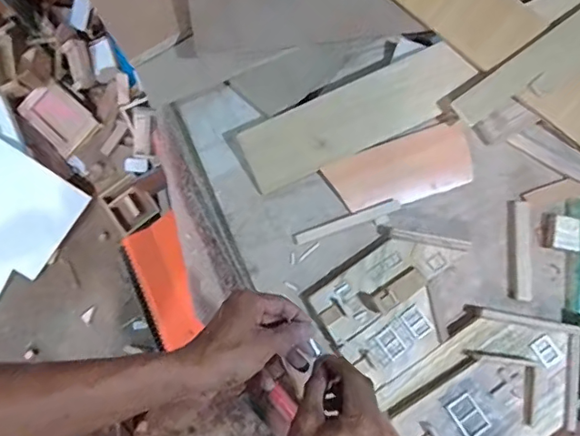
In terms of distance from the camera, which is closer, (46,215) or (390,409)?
(390,409)

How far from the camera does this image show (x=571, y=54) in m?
0.660

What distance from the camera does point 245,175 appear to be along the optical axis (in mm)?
663

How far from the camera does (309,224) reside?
655 mm

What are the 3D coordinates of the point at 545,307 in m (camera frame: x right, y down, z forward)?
(0.311, 0.108, 0.652)

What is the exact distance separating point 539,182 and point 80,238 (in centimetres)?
113.1

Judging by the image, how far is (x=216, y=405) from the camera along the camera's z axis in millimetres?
1314

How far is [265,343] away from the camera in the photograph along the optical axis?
1.558 ft

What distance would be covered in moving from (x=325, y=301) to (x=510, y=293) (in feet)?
0.749

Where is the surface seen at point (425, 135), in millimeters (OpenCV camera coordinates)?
(175, -108, 672)

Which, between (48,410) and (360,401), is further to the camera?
(360,401)

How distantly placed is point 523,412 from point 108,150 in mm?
1170

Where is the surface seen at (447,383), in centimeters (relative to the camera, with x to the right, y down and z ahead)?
(17.7, 18.6, 60.1)

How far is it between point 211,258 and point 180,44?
0.300 metres

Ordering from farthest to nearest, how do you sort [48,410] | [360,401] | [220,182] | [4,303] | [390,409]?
[4,303], [220,182], [390,409], [360,401], [48,410]

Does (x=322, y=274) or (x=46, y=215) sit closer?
(x=322, y=274)

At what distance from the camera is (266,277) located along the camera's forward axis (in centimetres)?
64.7

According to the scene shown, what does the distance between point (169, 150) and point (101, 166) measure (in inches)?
28.83

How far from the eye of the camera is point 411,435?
1.929 ft

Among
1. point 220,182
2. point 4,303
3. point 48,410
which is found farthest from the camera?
point 4,303

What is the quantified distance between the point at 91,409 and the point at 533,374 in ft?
1.544

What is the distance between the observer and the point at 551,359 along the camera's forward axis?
0.622 meters

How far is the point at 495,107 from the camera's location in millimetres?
654
